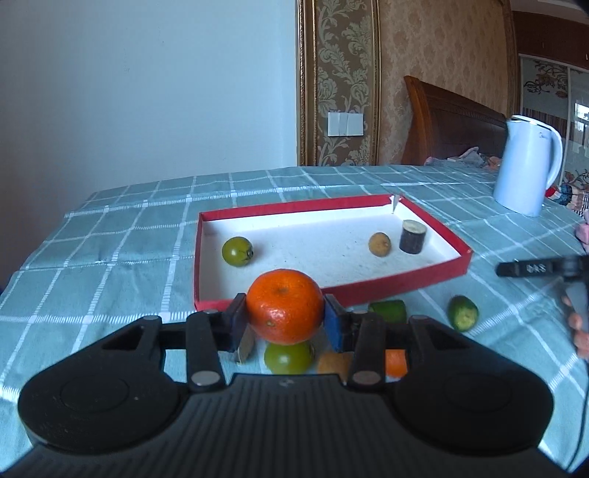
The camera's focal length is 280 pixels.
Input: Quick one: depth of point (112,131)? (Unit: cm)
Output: 67.1 centimeters
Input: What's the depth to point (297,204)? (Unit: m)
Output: 0.401 meters
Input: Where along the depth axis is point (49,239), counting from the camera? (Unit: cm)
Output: 37.2 centimeters
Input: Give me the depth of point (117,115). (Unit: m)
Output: 0.660 meters
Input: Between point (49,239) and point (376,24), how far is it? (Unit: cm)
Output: 127.8 centimeters
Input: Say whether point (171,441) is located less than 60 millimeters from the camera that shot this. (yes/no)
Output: yes
